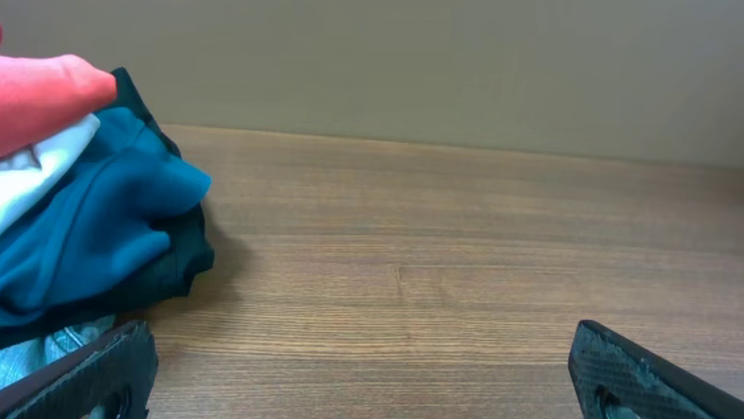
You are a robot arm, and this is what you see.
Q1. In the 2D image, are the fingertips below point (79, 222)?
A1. Yes.

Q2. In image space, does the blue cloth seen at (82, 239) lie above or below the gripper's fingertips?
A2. Above.

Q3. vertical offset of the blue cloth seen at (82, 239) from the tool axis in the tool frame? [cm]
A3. 5 centimetres down.

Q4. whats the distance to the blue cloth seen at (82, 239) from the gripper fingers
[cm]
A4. ~21 centimetres.

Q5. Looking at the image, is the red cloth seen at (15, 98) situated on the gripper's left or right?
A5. Left.

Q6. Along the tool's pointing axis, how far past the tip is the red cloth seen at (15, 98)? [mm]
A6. ~155 millimetres.

